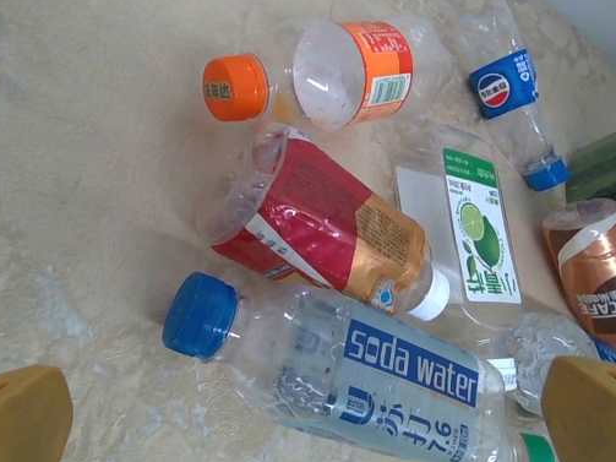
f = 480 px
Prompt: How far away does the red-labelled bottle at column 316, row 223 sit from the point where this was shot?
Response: ~7.8 in.

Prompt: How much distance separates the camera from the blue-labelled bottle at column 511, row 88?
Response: ~14.5 in.

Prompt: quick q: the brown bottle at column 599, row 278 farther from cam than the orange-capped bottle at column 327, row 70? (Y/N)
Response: Y.

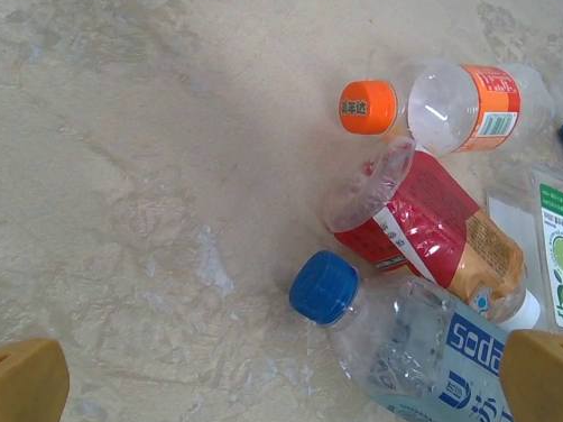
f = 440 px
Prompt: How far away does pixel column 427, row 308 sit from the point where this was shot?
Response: ~7.9 in.

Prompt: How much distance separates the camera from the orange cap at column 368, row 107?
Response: ~9.3 in.

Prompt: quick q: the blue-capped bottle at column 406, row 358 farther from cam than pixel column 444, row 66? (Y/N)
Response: N.

